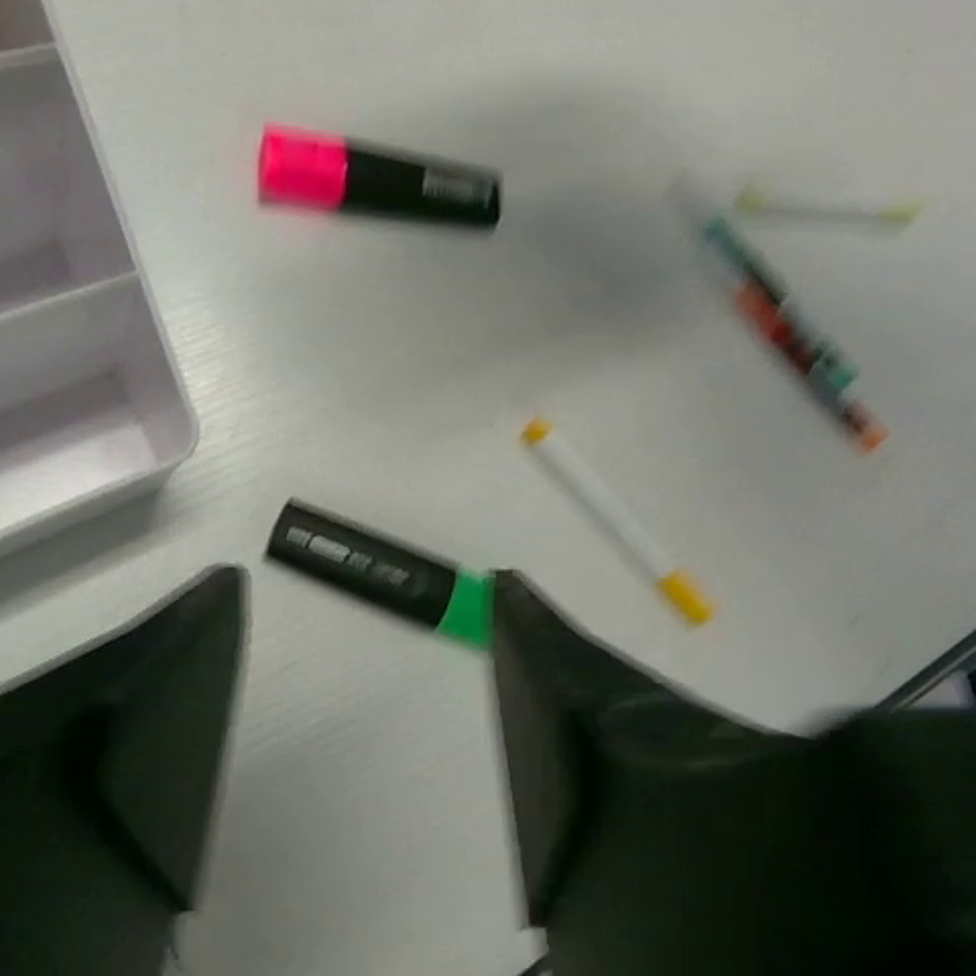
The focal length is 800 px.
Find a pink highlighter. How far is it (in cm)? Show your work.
Location: (318, 171)
Opposite edges: (261, 162), (499, 193)
Size in pixels = √((499 − 261)² + (193 − 162)²) = 240 px
True size ≈ 10.4 cm
Distance from the camera = focal length × true size ÷ size in pixels = 800 × 10.4 ÷ 240 = 34.7 cm
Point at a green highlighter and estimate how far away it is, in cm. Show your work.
Location: (381, 570)
Opposite edges: (374, 604), (398, 541)
Size in pixels = √((398 − 374)² + (604 − 541)²) = 67 px
True size ≈ 2.6 cm
Distance from the camera = focal length × true size ÷ size in pixels = 800 × 2.6 ÷ 67 = 31.0 cm
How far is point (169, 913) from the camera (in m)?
0.100
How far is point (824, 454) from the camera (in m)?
0.410
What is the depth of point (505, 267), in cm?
35.8
